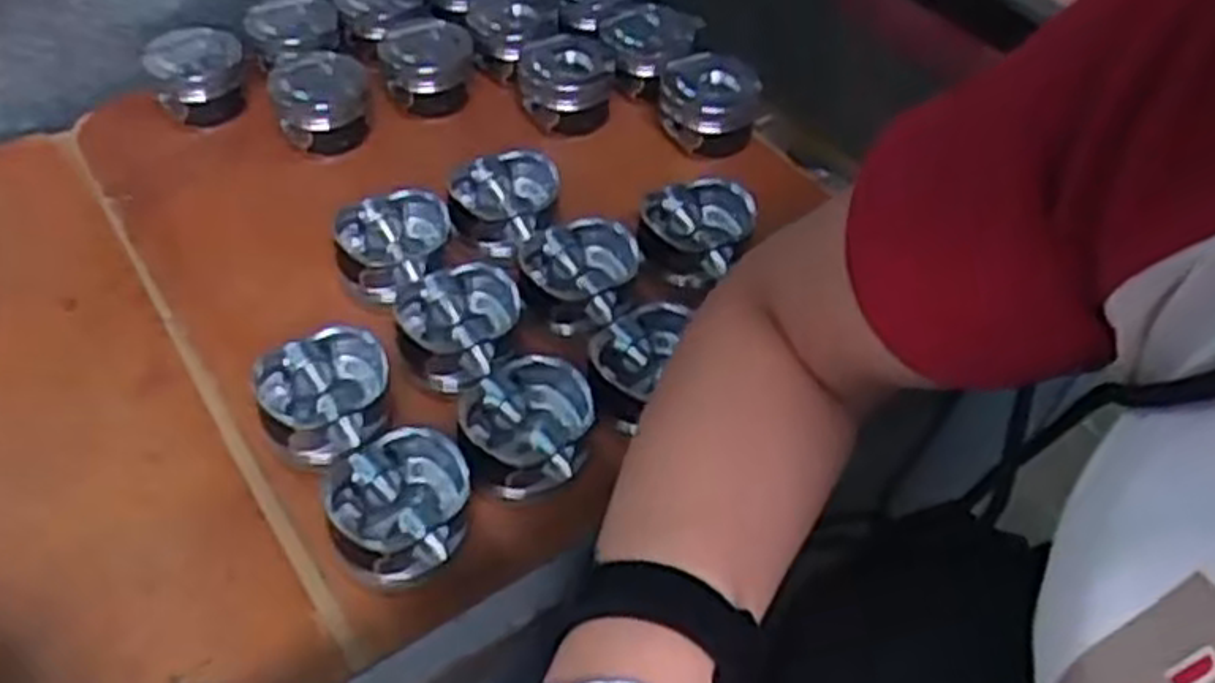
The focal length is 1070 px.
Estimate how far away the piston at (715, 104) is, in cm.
92.3
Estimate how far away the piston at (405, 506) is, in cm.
64.2
